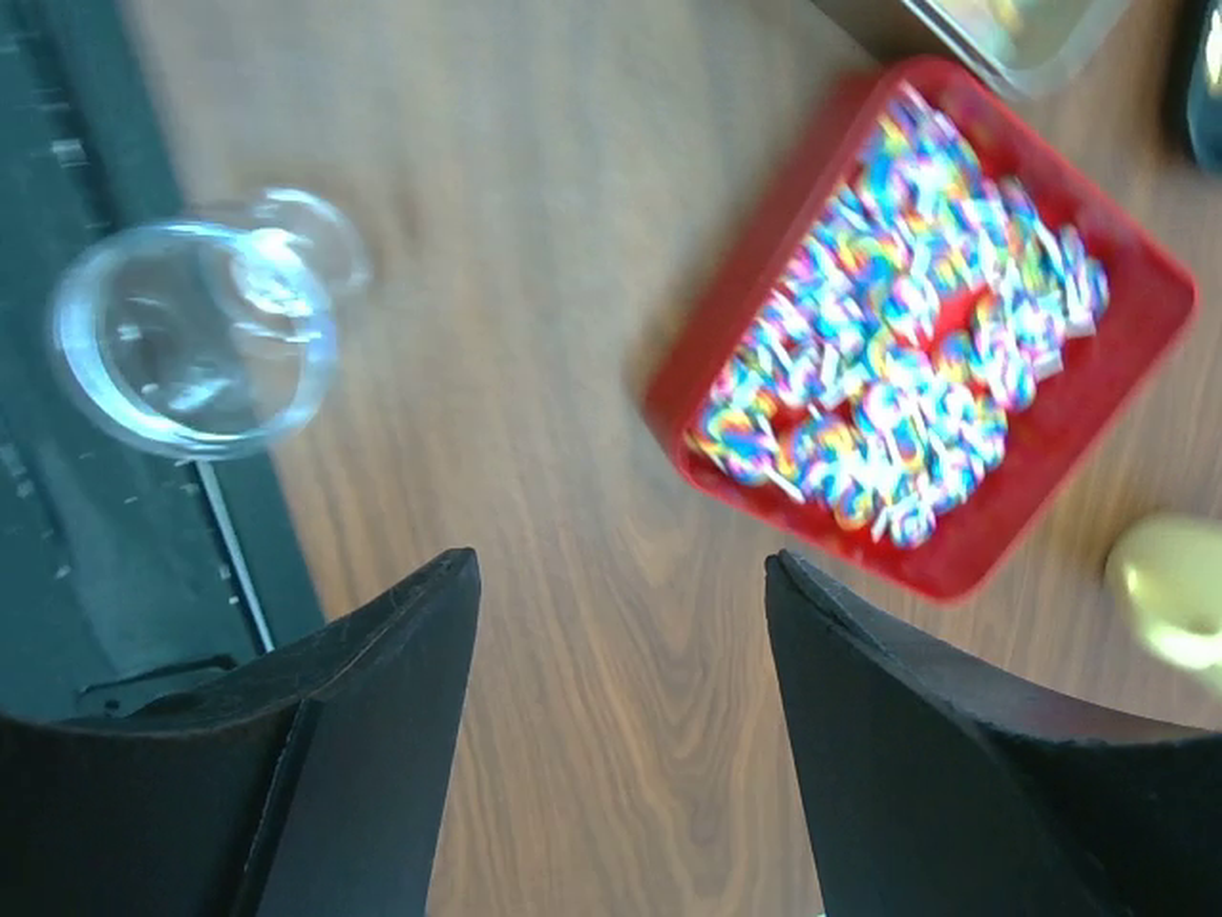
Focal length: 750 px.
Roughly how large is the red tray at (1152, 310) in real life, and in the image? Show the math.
True size ≈ 18.7 cm
Edge pixels: (763, 520), (1057, 153)
Size in pixels = √((1057 − 763)² + (520 − 153)²) = 470 px
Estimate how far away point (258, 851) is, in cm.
6.4
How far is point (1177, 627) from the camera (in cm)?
37.7
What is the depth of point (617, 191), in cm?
31.2
